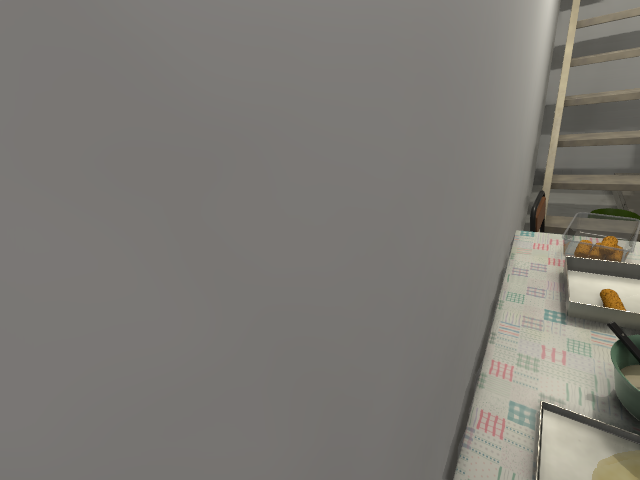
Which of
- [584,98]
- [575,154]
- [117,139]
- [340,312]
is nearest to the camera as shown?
[117,139]

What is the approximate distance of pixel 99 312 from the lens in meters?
0.058

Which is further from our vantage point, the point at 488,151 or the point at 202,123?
the point at 488,151

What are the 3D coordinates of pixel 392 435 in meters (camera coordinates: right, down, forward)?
(0.055, 0.149, 0.227)

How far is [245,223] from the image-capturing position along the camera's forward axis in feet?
0.277

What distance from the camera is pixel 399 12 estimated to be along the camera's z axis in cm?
14.4

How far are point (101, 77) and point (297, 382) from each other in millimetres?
109

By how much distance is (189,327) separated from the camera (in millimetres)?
74

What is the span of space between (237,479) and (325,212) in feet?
0.310

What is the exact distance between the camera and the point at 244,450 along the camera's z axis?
0.097m

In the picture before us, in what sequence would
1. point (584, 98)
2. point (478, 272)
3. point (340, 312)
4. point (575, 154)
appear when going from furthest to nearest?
1. point (575, 154)
2. point (584, 98)
3. point (478, 272)
4. point (340, 312)

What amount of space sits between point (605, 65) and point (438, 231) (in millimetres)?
3525

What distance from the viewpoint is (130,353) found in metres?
0.064

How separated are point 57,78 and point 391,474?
30.4cm

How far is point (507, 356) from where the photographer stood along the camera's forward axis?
2.085 ft

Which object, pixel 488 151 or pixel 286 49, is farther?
pixel 488 151

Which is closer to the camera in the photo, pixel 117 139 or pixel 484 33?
pixel 117 139

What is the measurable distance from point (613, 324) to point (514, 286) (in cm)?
28.7

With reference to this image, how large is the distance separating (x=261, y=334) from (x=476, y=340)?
661 mm

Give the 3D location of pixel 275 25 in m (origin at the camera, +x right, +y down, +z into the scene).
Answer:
(-0.013, -0.060, 0.084)

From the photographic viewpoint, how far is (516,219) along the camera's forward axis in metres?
1.315

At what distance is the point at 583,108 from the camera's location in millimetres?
2696

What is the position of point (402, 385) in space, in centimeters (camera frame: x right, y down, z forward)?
(6.4, 11.3, 23.1)
